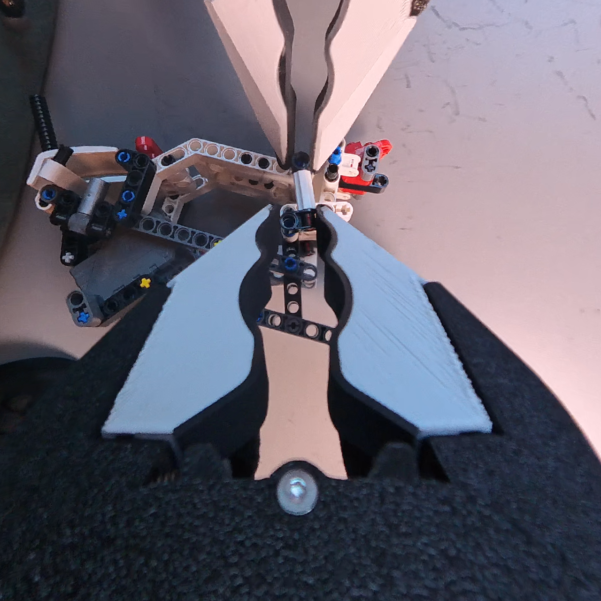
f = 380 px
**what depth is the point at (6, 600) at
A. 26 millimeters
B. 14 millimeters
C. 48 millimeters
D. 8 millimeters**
C. 48 millimeters

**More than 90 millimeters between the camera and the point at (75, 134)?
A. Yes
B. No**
A. Yes

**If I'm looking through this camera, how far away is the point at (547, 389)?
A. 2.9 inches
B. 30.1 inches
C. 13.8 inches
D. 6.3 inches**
A. 2.9 inches

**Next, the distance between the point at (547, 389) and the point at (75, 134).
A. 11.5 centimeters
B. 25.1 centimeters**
B. 25.1 centimeters

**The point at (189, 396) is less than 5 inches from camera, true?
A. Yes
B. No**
A. Yes

